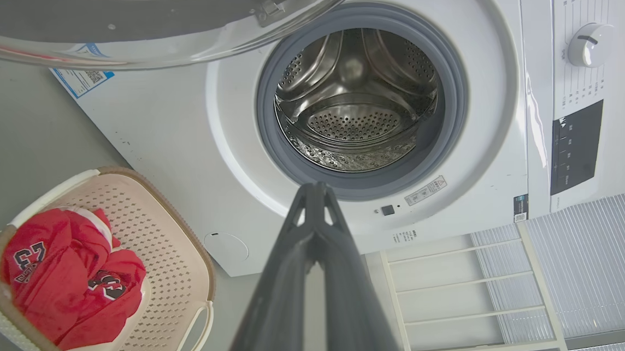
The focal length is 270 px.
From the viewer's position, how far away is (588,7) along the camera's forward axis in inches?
12.37

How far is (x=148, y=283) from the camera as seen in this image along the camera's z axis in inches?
20.59

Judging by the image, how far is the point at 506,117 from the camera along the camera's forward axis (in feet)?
1.325

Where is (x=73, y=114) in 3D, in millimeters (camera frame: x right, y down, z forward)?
(-452, -115, 502)

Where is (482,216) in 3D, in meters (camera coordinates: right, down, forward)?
(0.324, 0.078, 0.498)

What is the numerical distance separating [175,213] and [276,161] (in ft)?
0.655

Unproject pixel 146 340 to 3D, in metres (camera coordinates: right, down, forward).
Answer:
(-0.281, 0.281, 0.450)

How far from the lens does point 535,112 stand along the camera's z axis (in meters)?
0.390

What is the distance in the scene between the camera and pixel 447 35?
36.4 cm

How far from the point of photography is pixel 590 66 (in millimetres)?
340

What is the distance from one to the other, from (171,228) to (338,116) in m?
0.582

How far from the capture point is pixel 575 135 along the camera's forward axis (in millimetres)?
410

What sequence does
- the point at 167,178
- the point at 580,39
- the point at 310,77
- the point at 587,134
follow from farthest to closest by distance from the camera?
the point at 310,77 → the point at 167,178 → the point at 587,134 → the point at 580,39

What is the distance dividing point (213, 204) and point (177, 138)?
160 millimetres

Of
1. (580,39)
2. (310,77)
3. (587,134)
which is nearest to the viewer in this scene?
(580,39)

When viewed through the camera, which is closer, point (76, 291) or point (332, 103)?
point (76, 291)

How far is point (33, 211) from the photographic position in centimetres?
28.5

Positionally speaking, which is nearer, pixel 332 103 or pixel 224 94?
pixel 224 94

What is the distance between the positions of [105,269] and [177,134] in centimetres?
25.2

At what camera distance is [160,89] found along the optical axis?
0.451m

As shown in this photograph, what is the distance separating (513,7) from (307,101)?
58.9 cm

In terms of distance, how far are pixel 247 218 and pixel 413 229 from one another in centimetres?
35.0

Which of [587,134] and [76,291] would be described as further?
[587,134]
